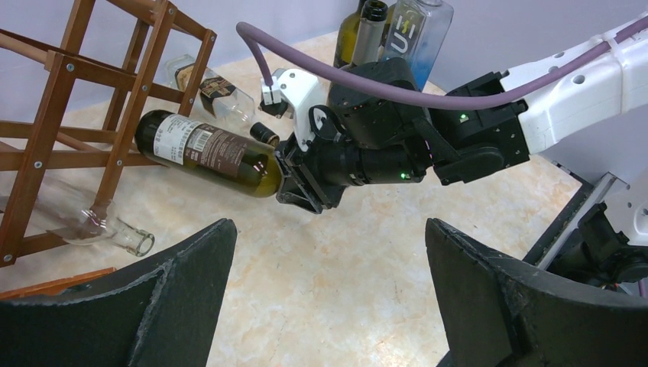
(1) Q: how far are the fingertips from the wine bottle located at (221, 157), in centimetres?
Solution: 30.8 centimetres from the fingertips.
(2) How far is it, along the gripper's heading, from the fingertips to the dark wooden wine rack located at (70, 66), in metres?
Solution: The dark wooden wine rack located at (70, 66) is 0.220 metres ahead.
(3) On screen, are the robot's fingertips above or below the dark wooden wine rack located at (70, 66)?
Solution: The robot's fingertips appear below the dark wooden wine rack located at (70, 66) in the image.
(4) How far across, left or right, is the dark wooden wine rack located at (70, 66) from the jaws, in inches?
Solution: 10.3 inches left, more or less.
